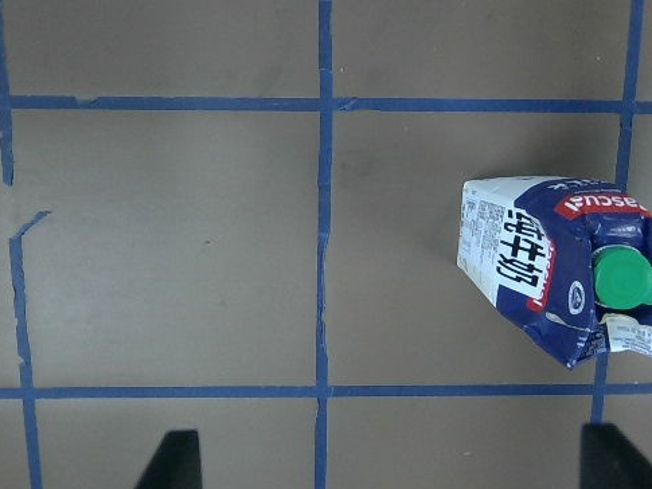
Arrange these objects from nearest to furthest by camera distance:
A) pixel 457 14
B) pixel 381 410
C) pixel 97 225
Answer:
pixel 457 14 < pixel 97 225 < pixel 381 410

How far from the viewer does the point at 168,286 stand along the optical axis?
51.1 cm

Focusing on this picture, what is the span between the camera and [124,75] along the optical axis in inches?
18.51

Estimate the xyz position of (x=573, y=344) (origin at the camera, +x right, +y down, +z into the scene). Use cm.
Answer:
(12.7, 5.1, 31.7)

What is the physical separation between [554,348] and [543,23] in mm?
264

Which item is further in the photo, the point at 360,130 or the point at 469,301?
the point at 469,301

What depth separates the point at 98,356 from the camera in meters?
0.525

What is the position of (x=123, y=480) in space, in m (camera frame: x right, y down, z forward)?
(-0.175, 0.203, 0.553)

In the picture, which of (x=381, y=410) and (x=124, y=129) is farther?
(x=381, y=410)

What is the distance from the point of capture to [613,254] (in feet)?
1.020

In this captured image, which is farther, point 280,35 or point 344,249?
point 344,249

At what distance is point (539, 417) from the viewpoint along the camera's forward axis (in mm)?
541

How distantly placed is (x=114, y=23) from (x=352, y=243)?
0.247m

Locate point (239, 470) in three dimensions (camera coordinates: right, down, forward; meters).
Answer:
(-0.074, 0.196, 0.551)

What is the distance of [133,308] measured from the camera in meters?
0.515

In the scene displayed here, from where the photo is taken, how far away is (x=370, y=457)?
54.9 cm

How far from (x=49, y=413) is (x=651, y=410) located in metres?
0.516

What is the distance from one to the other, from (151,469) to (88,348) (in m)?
0.428

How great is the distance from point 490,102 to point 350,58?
114mm

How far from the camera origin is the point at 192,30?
46.2 cm

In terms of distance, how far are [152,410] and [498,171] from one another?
0.349 metres

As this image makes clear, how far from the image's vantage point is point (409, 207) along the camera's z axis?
496 mm

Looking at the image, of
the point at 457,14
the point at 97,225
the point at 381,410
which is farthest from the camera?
the point at 381,410
